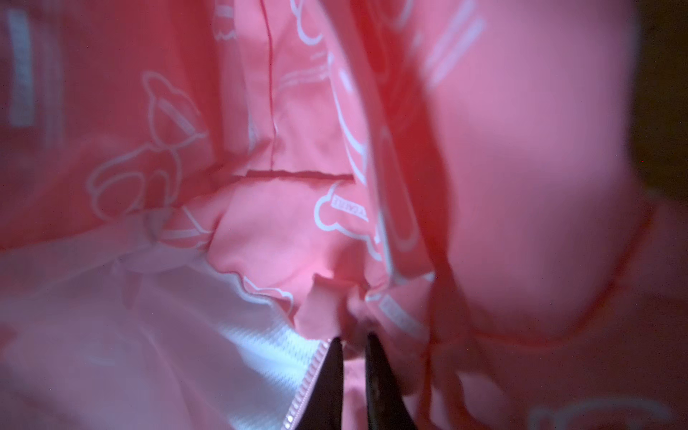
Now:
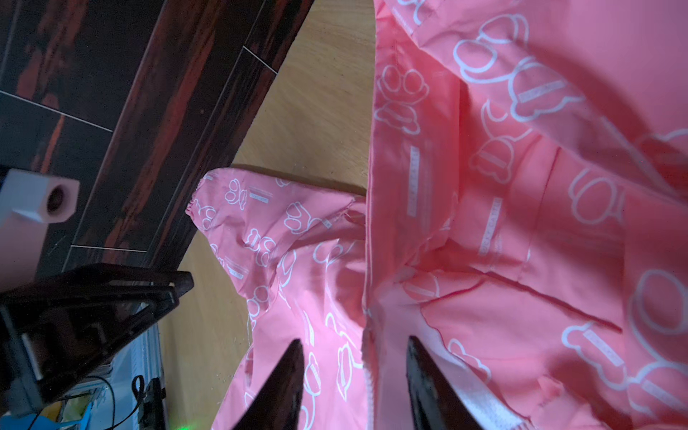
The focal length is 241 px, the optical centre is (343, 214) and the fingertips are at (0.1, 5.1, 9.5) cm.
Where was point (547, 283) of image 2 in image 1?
[295, 155]
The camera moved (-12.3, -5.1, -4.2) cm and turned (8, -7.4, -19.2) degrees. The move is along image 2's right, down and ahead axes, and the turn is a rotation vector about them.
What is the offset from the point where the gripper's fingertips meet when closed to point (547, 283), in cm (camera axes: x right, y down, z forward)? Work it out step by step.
Match in image 1: (295, 155)
Lens distortion: small
Without the rotation = (295, 155) rotated by (-8, 7.4, 19.2) degrees = (343, 183)
Shift in x = 343 - 547 = -204 px
Pixels from centre = 343 - 343 = 0 px
Depth = (focal length * move right - pixels from centre * move ahead) / shift = (241 * (-12.3) - 0 * (-4.2)) / (-204) = (-2964.3 - 0) / (-204) = -2964.3 / (-204) = 14.5 cm
Right of the camera ~ 12.3 cm
Down from the camera ~ 3.9 cm
Offset = (right, down, depth) - fingertips = (12.3, 3.9, 14.5) - (0.1, 5.1, 9.5) = (12.2, -1.2, 5.0) cm
Would closing now pinch that exact spot? no
